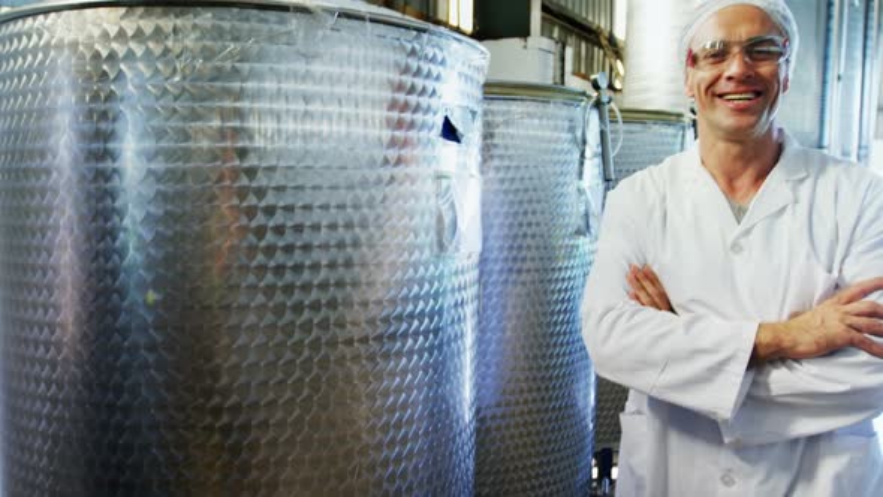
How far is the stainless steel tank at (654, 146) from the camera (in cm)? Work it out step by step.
Endpoints: (611, 137), (693, 137)
True span: about 28.2 cm
Span in pixels = 693 - 611 = 82 px
Focal length: about 780 px
Distance from the camera = focal length * true span / span in pixels = 780 * 28.2 / 82 = 268.2 cm
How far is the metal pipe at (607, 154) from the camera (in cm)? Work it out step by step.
Endpoints: (598, 72), (613, 184)
True span: about 30.1 cm
Span in pixels = sqrt((613 - 598)^2 + (184 - 72)^2) = 113 px
Distance from the camera = focal length * true span / span in pixels = 780 * 30.1 / 113 = 207.8 cm
